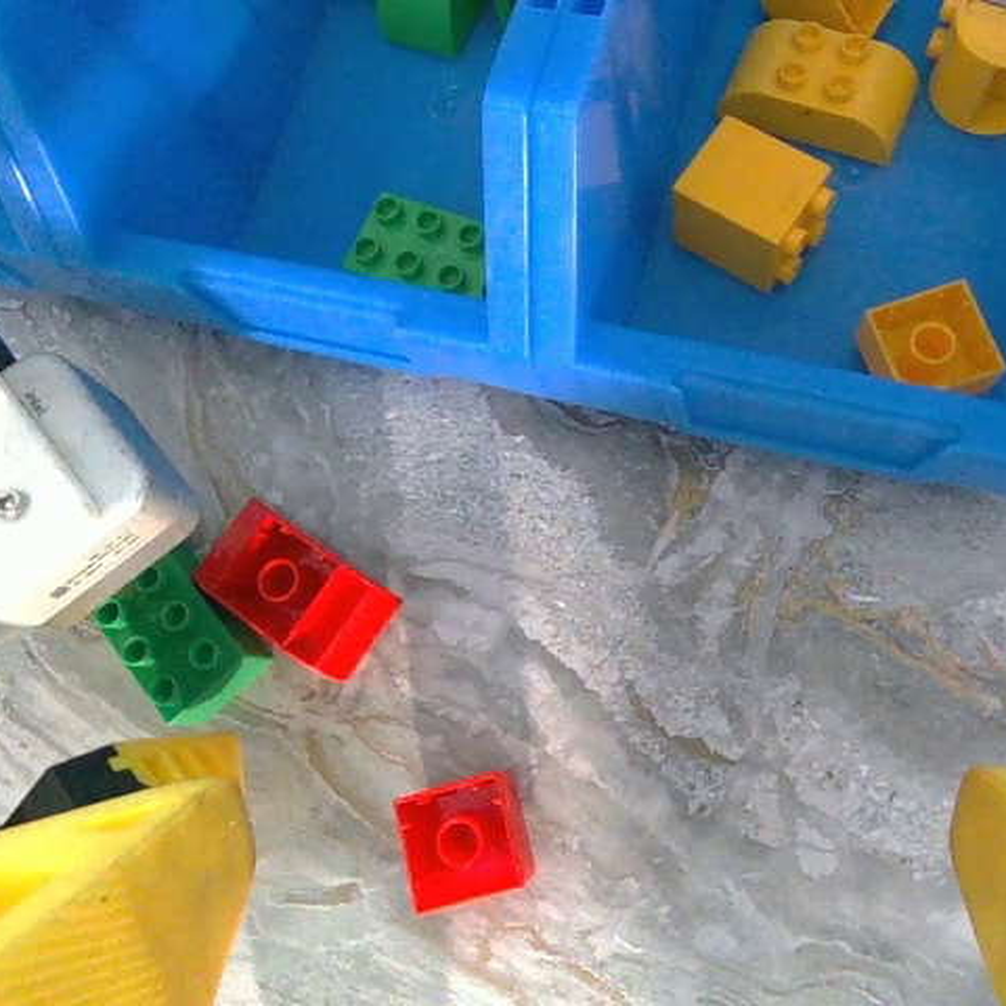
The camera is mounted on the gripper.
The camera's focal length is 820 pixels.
How far should the jaws open to grab the small red brick seen at 464,841?
For the small red brick seen at 464,841, the width is 0.035 meters.
Can you measure the small red brick seen at 464,841 to the blue bin seen at 550,357?
The actual distance between the small red brick seen at 464,841 and the blue bin seen at 550,357 is close to 0.138 meters.
